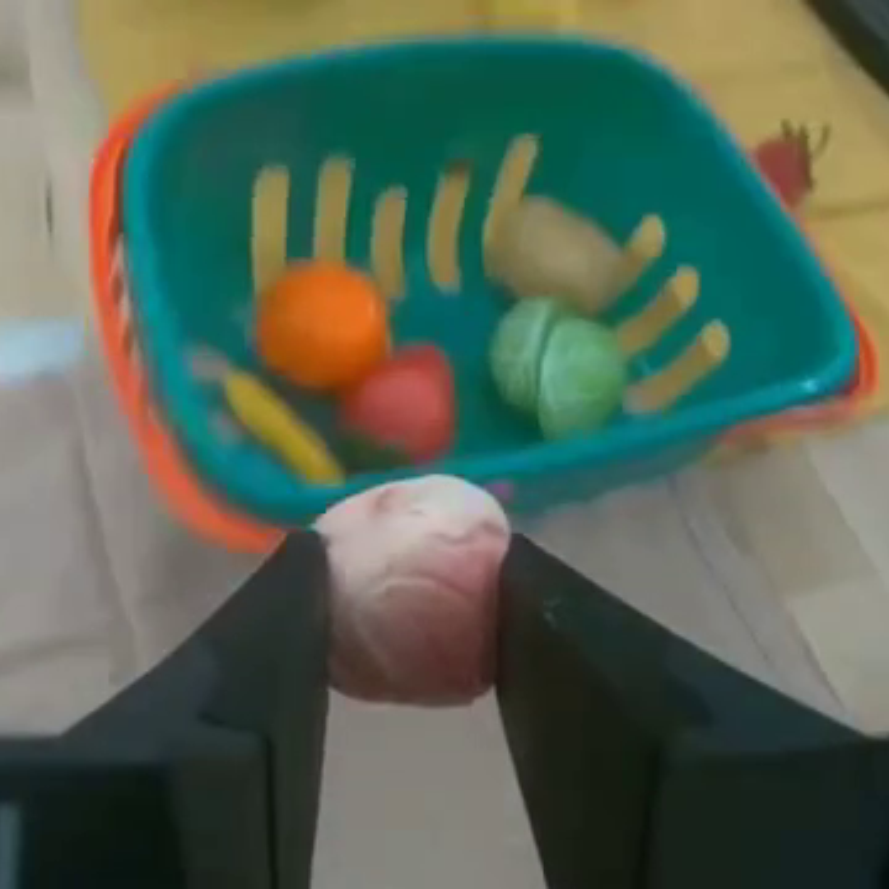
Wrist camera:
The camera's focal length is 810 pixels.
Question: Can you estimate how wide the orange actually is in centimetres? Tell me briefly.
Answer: The orange: about 4.8 cm.

